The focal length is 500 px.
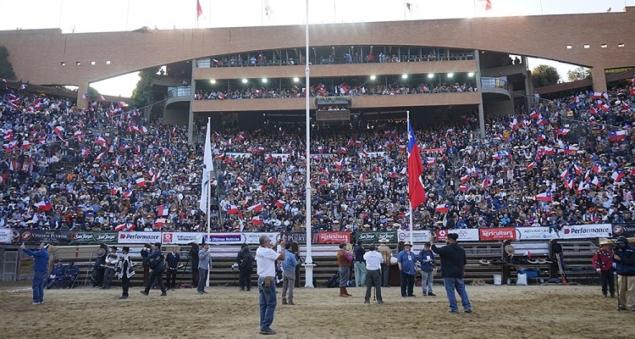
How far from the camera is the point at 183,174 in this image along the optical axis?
3662 centimetres

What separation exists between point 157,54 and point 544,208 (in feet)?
117

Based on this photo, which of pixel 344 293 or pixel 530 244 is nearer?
pixel 344 293

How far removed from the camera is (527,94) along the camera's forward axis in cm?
4691

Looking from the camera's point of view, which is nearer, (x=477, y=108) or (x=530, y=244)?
(x=530, y=244)

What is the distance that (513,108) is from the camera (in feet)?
156

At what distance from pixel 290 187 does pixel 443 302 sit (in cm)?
2180

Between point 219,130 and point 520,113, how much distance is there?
28.0m

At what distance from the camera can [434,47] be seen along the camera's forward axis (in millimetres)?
45500

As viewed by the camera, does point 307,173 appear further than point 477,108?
No

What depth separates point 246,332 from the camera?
992cm

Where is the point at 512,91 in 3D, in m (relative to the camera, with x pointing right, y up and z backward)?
(18.26, 7.25, -47.06)

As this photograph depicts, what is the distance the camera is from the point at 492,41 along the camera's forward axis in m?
44.8

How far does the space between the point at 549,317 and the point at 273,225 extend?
20576 millimetres

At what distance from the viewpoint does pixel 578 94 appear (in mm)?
45250

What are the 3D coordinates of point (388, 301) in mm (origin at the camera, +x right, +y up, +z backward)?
(2091, -3895, -14883)

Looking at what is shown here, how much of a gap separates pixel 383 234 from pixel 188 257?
31.3 ft

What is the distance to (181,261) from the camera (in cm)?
2355

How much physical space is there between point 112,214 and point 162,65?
20797 mm

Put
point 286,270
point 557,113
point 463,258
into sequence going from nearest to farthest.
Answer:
point 463,258
point 286,270
point 557,113

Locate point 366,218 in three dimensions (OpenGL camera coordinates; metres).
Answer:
(2.90, -2.90, -30.00)

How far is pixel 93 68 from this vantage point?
4703 cm

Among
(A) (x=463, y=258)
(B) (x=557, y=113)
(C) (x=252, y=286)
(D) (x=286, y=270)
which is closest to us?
(A) (x=463, y=258)
